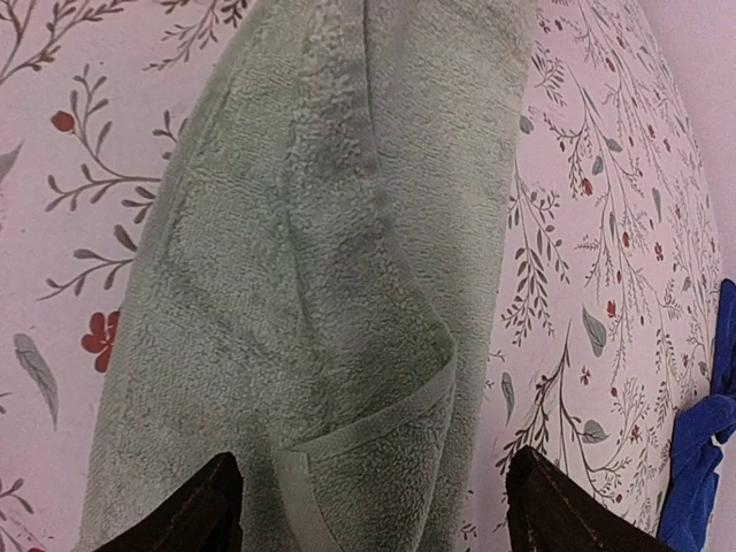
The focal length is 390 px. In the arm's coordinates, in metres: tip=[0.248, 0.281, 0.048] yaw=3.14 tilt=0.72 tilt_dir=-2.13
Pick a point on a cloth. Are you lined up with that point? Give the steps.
Cloth: at (556, 516)
Spot straight below the gripper: (346, 453)
Error right in the image ≈ 0.021 m
Error up in the image ≈ -0.004 m
Image right, in the arm's axes = (cos(yaw), sin(yaw)) = (cos(3.14), sin(3.14)) = (-1.000, 0.002)
Image up, in the arm's axes = (-sin(yaw), cos(yaw)) = (-0.002, -1.000)
Move = error right × image right + error up × image up = 0.021 × (-1.000, 0.002) + (-0.004) × (-0.002, -1.000) = (-0.021, 0.004) m
New position = tip + move = (0.248, 0.281) + (-0.021, 0.004) = (0.227, 0.285) m
Length of the move = √((-0.021)² + 0.004²) = 0.021 m
Lined up (within 0.02 m)? 0.021 ≥ 0.02, so no
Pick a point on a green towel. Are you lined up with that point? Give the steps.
Green towel: at (307, 309)
Spot straight below the gripper: (346, 453)
Error right in the image ≈ -0.006 m
Error up in the image ≈ 0.045 m
Image right, in the arm's axes = (cos(yaw), sin(yaw)) = (cos(3.14), sin(3.14)) = (-1.000, 0.002)
Image up, in the arm's axes = (-sin(yaw), cos(yaw)) = (-0.002, -1.000)
Move = error right × image right + error up × image up = -0.006 × (-1.000, 0.002) + 0.045 × (-0.002, -1.000) = (0.006, -0.045) m
New position = tip + move = (0.248, 0.281) + (0.006, -0.045) = (0.254, 0.236) m
Length of the move = √(0.006² + (-0.045)²) = 0.045 m
Lined up (within 0.02 m)? 0.045 ≥ 0.02, so no
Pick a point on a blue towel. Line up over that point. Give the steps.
Blue towel: at (688, 462)
Spot straight below the gripper: (346, 453)
Error right in the image ≈ 0.298 m
Error up in the image ≈ -0.090 m
Image right, in the arm's axes = (cos(yaw), sin(yaw)) = (cos(3.14), sin(3.14)) = (-1.000, 0.002)
Image up, in the arm's axes = (-sin(yaw), cos(yaw)) = (-0.002, -1.000)
Move = error right × image right + error up × image up = 0.298 × (-1.000, 0.002) + (-0.090) × (-0.002, -1.000) = (-0.298, 0.091) m
New position = tip + move = (0.248, 0.281) + (-0.298, 0.091) = (-0.050, 0.372) m
Length of the move = √((-0.298)² + 0.091²) = 0.312 m
Lined up to begin with (within 0.02 m)? 0.312 ≥ 0.02, so no
